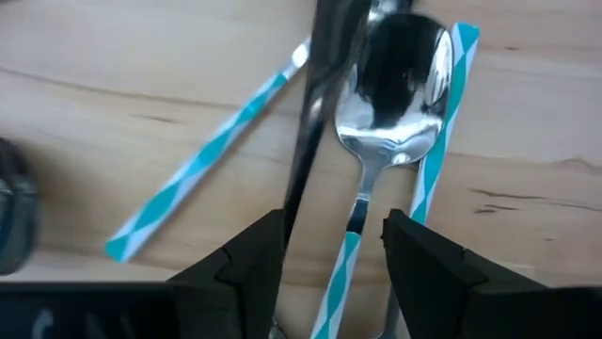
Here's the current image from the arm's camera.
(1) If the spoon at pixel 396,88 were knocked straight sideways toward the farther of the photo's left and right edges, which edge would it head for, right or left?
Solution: Left
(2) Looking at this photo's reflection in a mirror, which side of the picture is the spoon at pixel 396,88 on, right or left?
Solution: Left
